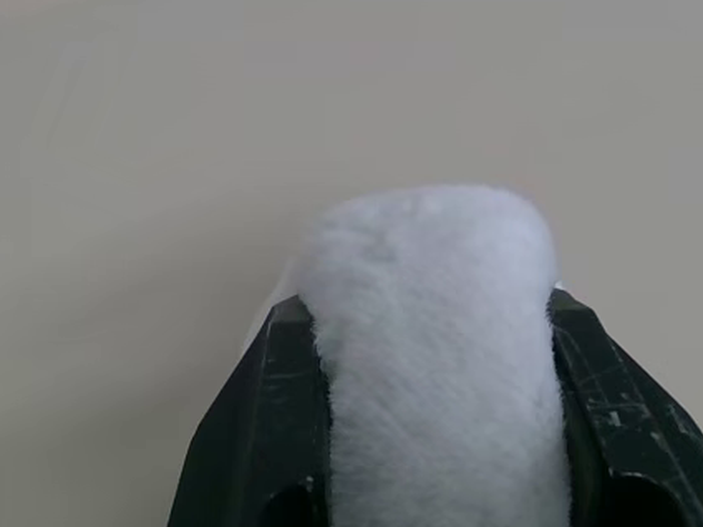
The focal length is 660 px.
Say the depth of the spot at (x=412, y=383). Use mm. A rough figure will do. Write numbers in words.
Seventy millimetres

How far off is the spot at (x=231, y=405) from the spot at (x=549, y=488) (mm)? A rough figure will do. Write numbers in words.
Thirty-three millimetres

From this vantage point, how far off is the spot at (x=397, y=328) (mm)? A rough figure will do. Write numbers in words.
Seventy-three millimetres

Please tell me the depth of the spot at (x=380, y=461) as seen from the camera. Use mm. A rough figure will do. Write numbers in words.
Sixty-seven millimetres

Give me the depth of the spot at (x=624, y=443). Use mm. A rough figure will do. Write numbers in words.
Sixty-three millimetres

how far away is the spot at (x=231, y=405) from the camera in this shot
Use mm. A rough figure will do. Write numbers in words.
Sixty-eight millimetres

